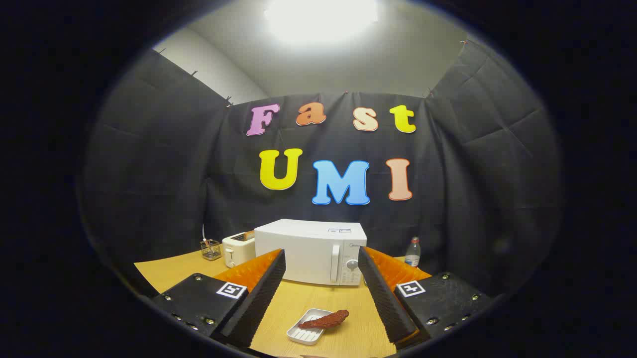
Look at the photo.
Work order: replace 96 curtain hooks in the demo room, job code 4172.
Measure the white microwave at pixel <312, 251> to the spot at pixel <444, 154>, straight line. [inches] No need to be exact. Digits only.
39
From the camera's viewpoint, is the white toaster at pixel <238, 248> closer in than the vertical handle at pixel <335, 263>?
no
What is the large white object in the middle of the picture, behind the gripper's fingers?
A microwave
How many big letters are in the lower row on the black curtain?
Three
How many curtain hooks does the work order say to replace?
The work order says to replace 96 curtain hooks.
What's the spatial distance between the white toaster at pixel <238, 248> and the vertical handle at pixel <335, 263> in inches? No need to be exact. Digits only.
15
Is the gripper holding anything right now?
No, nothing is between its fingers
